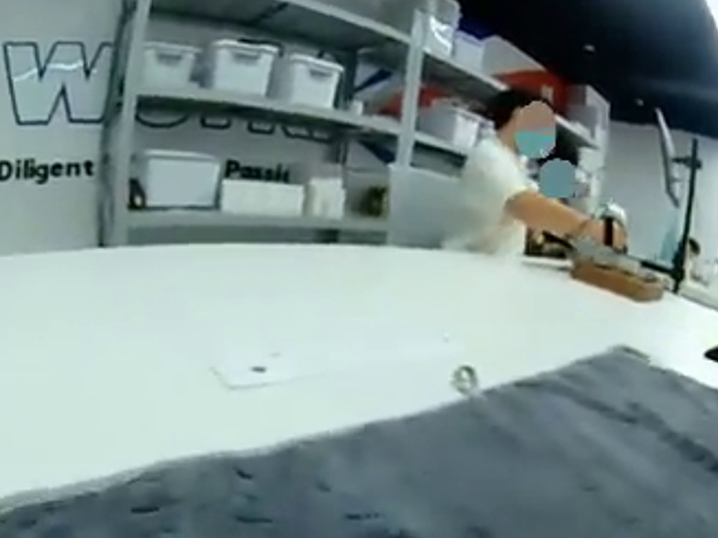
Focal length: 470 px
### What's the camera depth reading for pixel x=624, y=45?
Roughly 346.7 cm

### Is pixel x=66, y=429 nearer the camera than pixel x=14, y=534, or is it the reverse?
Pixel x=14, y=534

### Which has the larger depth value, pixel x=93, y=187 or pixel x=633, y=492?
Pixel x=93, y=187

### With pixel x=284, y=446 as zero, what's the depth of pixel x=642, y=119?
Roughly 456.1 cm

